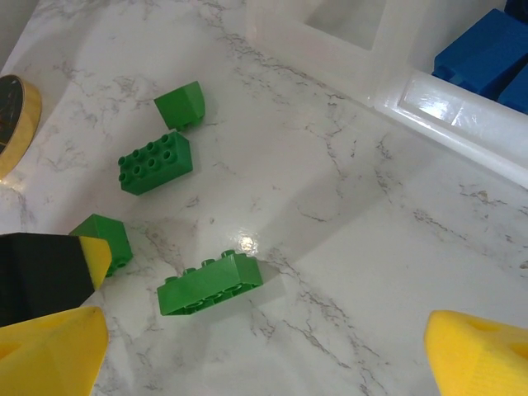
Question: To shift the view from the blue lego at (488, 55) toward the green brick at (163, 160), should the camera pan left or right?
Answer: Left.

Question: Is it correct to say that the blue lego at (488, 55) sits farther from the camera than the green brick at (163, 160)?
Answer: No.

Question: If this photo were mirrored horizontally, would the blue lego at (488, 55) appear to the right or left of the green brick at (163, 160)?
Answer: Left.

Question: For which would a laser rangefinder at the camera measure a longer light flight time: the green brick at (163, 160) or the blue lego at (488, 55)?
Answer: The green brick.

